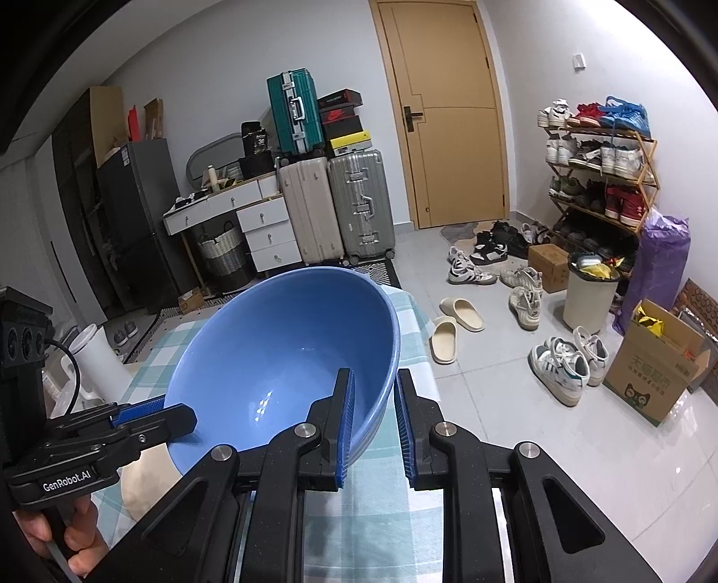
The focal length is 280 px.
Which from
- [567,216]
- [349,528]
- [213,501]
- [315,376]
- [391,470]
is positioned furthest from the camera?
[567,216]

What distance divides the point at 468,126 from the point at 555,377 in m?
2.386

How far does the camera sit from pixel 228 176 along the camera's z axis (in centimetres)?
184.2

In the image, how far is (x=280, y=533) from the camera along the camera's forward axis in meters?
0.043

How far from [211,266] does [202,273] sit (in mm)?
332

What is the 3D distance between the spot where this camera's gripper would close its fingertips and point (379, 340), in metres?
0.036

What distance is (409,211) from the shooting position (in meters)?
2.524

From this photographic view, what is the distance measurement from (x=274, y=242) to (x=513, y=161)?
245.0 cm

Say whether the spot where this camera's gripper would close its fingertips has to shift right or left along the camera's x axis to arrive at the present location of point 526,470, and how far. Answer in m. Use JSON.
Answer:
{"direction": "right", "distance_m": 0.041}

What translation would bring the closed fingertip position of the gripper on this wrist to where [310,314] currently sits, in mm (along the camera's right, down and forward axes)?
(-46, -34, 74)

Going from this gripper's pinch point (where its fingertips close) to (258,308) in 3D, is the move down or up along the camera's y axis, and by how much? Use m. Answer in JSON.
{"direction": "up", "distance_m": 0.038}

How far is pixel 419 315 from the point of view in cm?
68.9

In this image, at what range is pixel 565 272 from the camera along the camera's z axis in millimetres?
1285

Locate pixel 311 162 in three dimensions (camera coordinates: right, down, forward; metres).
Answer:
(-0.413, -1.023, 1.664)

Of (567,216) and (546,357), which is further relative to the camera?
(567,216)

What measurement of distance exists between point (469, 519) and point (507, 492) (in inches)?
1.05

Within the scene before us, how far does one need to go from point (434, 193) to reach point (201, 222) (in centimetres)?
211.8

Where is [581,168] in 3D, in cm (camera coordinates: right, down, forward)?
(114.2, -77.5, 101.5)

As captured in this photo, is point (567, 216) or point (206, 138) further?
point (206, 138)

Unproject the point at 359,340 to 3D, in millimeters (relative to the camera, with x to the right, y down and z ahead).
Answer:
(-7, 19, 178)

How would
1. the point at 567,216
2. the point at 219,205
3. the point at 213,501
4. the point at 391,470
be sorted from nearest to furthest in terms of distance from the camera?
the point at 213,501
the point at 391,470
the point at 567,216
the point at 219,205

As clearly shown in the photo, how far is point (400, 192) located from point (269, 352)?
2.521m

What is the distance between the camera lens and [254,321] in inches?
7.98

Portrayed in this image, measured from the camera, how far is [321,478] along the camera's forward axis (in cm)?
6.5

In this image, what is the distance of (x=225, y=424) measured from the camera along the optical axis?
163 mm

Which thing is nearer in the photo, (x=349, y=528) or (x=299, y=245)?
(x=349, y=528)

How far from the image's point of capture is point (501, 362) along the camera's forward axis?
1045 millimetres
